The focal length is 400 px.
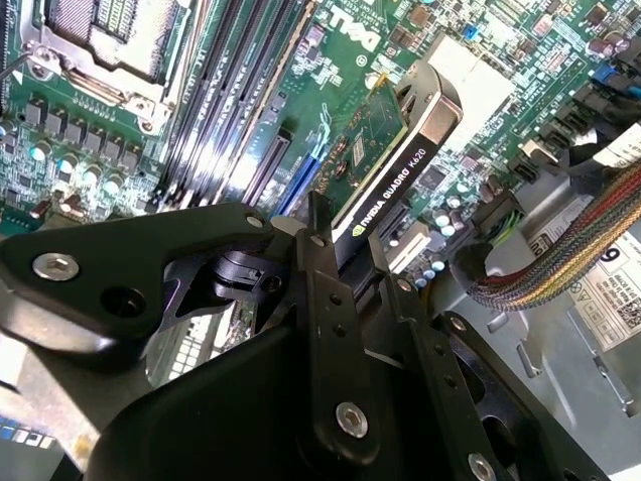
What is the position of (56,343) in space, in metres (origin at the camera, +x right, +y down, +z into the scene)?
(-0.040, 0.016, 0.060)

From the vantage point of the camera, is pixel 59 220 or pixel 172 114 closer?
pixel 172 114

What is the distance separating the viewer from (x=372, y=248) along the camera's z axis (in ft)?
0.440

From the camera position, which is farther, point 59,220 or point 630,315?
point 59,220

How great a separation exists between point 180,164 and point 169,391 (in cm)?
19.2

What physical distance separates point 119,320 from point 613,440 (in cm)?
17.6

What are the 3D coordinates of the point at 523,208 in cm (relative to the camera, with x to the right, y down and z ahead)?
(11.5, -1.8, 22.5)

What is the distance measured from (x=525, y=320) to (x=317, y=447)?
0.179 metres

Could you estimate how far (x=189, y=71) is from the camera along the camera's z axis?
19.8 centimetres

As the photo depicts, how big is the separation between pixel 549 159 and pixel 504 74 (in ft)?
0.167

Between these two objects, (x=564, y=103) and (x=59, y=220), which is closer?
(x=564, y=103)

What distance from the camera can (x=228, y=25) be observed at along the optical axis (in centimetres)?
18.5

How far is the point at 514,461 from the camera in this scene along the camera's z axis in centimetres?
8.9

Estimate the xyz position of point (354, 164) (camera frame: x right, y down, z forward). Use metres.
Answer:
(0.012, -0.026, 0.138)

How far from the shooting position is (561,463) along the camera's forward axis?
80mm

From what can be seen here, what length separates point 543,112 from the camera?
0.681 feet

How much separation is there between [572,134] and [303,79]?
0.475 ft

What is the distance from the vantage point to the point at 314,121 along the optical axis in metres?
0.214

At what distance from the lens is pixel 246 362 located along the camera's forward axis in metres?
0.073

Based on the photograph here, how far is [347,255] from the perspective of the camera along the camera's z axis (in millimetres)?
136

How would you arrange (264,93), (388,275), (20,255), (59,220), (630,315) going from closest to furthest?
1. (20,255)
2. (388,275)
3. (630,315)
4. (264,93)
5. (59,220)

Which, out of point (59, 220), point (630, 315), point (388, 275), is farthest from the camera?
point (59, 220)

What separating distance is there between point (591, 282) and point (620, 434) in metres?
0.065
